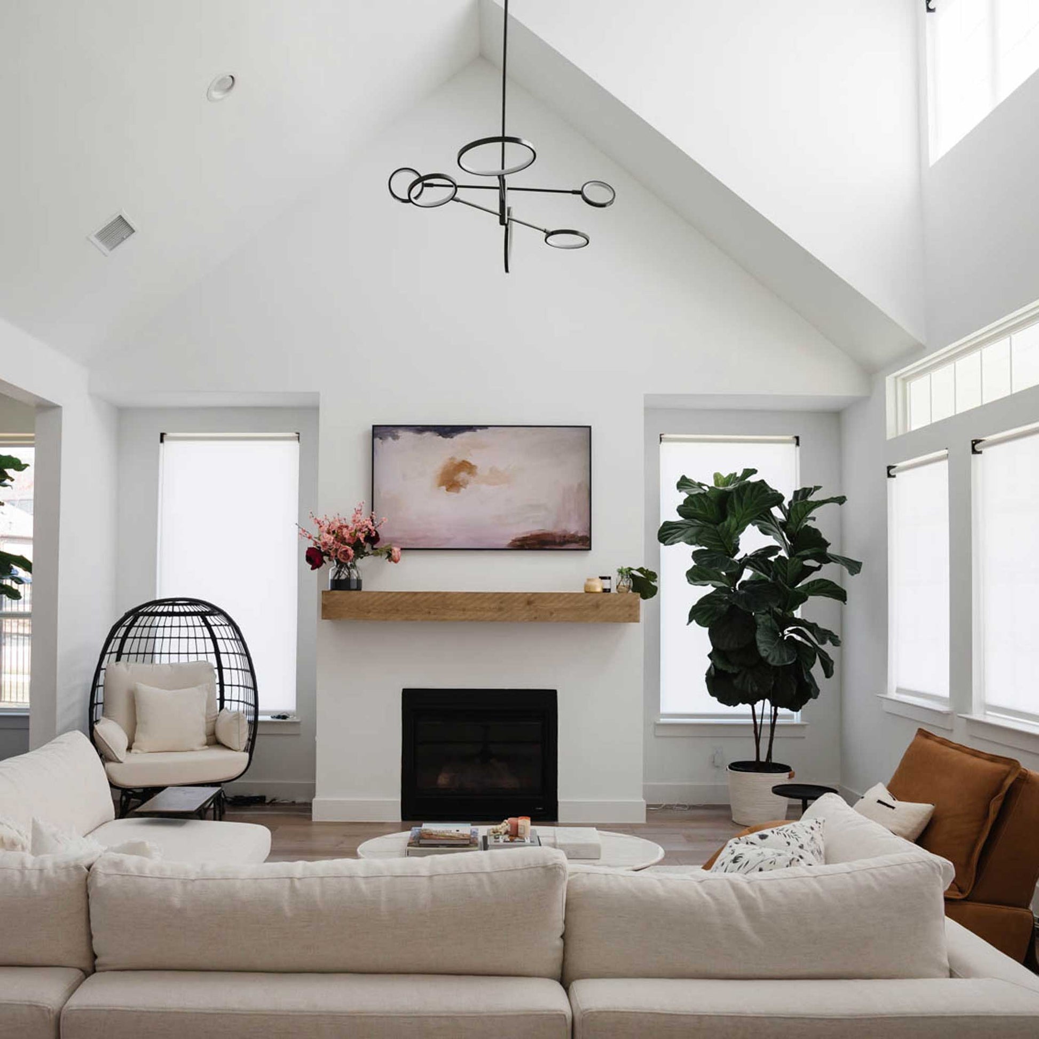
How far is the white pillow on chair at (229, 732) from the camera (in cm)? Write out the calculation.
Edge pixels: (231, 709), (231, 750)
Real size ≈ 22.4 cm
Size in pixels = 750 - 709 = 41 px
Focal length ≈ 980 px
Depth = focal length × real size / size in pixels = 980 × 22.4 / 41 = 535.4 cm
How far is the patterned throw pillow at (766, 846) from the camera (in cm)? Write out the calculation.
Edge pixels: (709, 865), (824, 851)
Real size ≈ 28.5 cm
Size in pixels = √((824 - 709)² + (865 - 851)²) = 116 px
Depth = focal length × real size / size in pixels = 980 × 28.5 / 116 = 240.8 cm
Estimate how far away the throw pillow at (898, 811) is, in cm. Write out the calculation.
Edge pixels: (862, 795), (926, 827)
Real size ≈ 24.4 cm
Size in pixels = √((926 - 862)² + (827 - 795)²) = 72 px
Depth = focal length × real size / size in pixels = 980 × 24.4 / 72 = 332.1 cm
